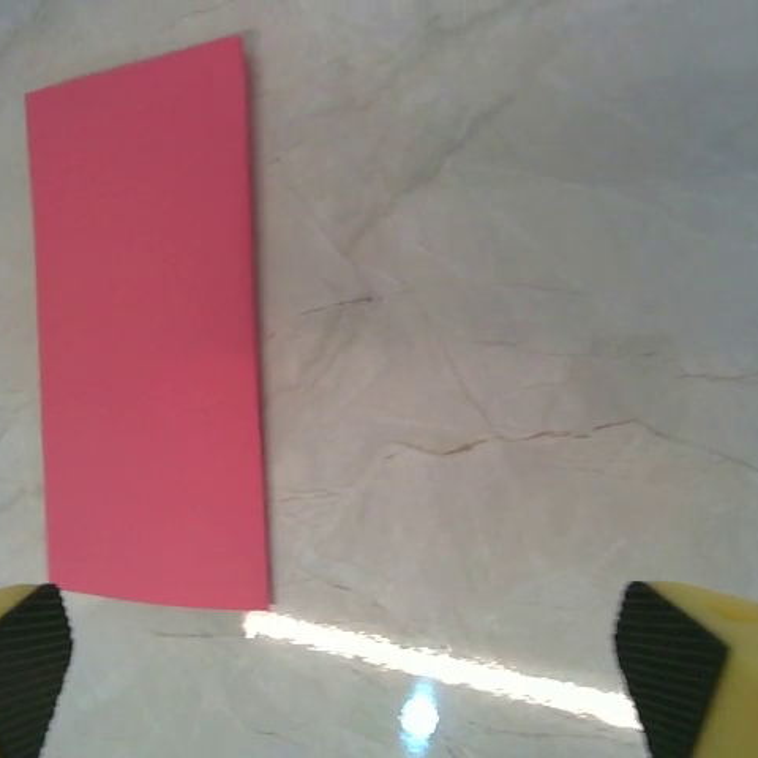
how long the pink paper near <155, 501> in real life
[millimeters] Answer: 201
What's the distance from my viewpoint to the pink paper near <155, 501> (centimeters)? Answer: 22.8
